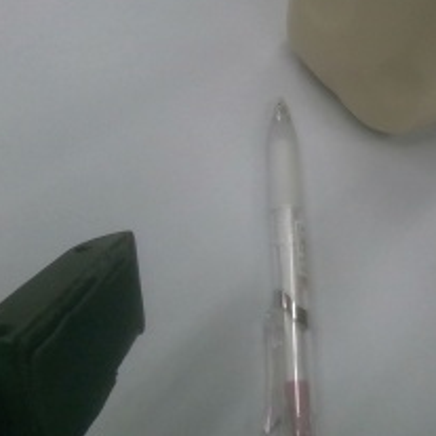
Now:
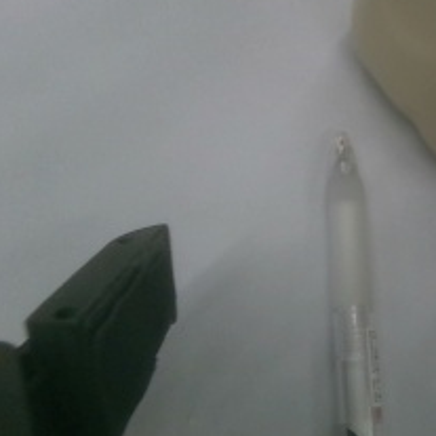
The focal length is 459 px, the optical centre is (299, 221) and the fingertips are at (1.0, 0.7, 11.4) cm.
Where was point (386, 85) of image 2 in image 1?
[312, 64]
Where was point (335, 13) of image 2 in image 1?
[277, 24]
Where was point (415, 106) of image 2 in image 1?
[332, 74]
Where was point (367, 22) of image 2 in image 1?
[295, 16]
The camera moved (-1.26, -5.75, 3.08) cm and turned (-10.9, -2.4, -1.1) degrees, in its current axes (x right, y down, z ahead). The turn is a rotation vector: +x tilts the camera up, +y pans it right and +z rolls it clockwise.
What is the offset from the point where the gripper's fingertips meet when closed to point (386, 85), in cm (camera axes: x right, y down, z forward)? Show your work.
Same point in image 1: (312, 64)
Lens distortion: small
With the camera's turn undone = (312, 64) rotated by (10.9, 2.4, 1.1) degrees = (338, -42)
Parallax in y = -42 - 85 = -127 px
Pixels from centre = -42 - 221 = -263 px
Depth = (focal length * move down - pixels from centre * move ahead) / parallax = (459 * (-5.75) - (-263) * 3.08) / (-127) = (-2639.25 - (-810.04)) / (-127) = -1829.21 / (-127) = 14.4 cm
Right of the camera = (x - centre x) * depth / focal length = (386 - 299) * 14.4 / 459 = 2.7 cm
Down from the camera = (y - centre y) * depth / focal length = (85 - 221) * 14.4 / 459 = -4.3 cm
From the fingertips = (right, down, depth) - fingertips = (2.7, -4.3, 14.4) - (1.0, 0.7, 11.4) = (1.7, -5.0, 3.0) cm
Between the fingers? no
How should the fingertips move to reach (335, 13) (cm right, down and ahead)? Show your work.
Same point in image 1: (277, 24)
Lens distortion: small
With the camera's turn undone = (277, 24) rotated by (10.9, 2.4, 1.1) degrees = (300, -90)
Parallax in y = -90 - 13 = -103 px
Pixels from centre = -90 - 221 = -311 px
Depth = (focal length * move down - pixels from centre * move ahead) / parallax = (459 * (-5.75) - (-311) * 3.08) / (-103) = (-2639.25 - (-957.88)) / (-103) = -1681.37 / (-103) = 16.3 cm
Right of the camera = (x - centre x) * depth / focal length = (335 - 299) * 16.3 / 459 = 1.3 cm
Down from the camera = (y - centre y) * depth / focal length = (13 - 221) * 16.3 / 459 = -7.4 cm
From the fingertips = (right, down, depth) - fingertips = (1.3, -7.4, 16.3) - (1.0, 0.7, 11.4) = (0.3, -8.1, 4.9) cm
Between the fingers? no
